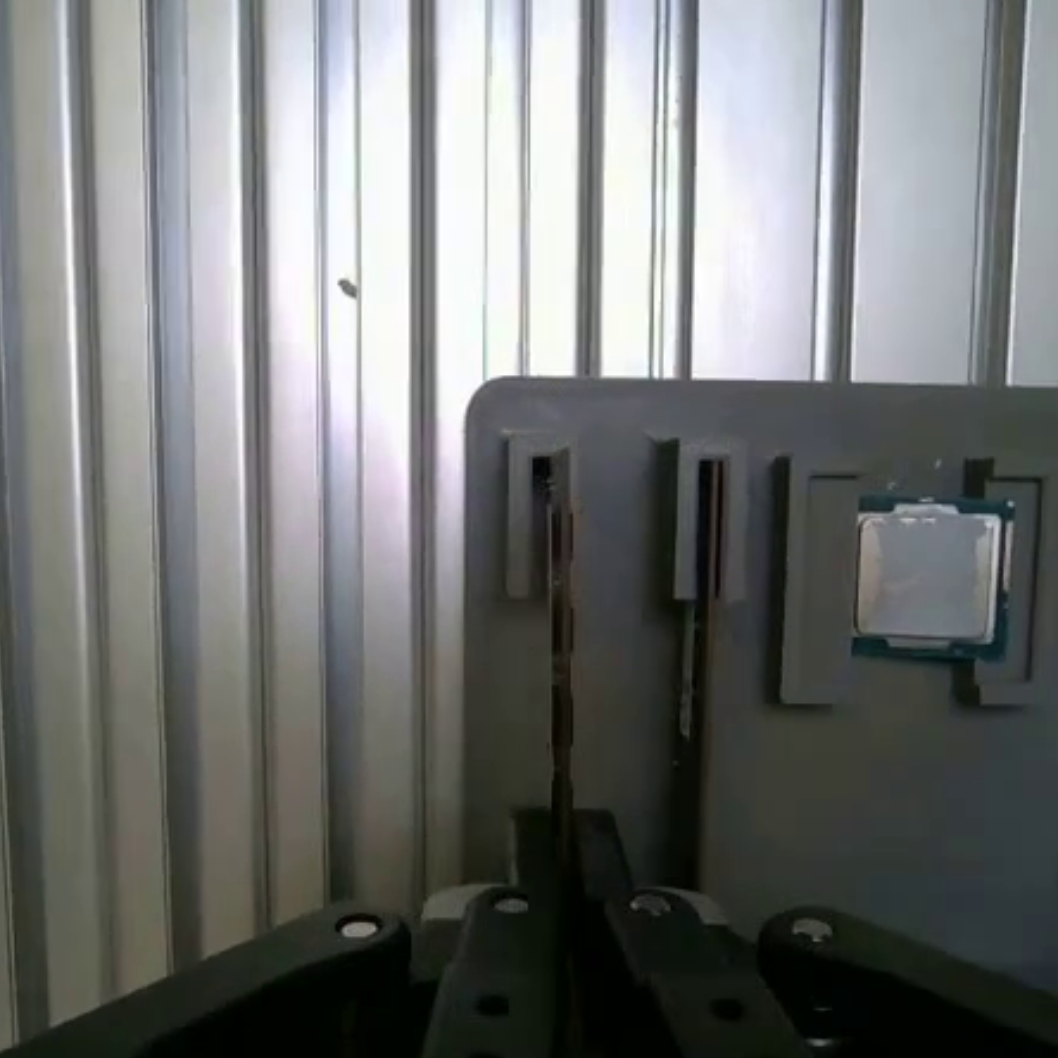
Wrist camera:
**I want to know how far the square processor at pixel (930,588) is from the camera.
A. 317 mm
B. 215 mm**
B

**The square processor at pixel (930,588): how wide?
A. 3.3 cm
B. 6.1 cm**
A

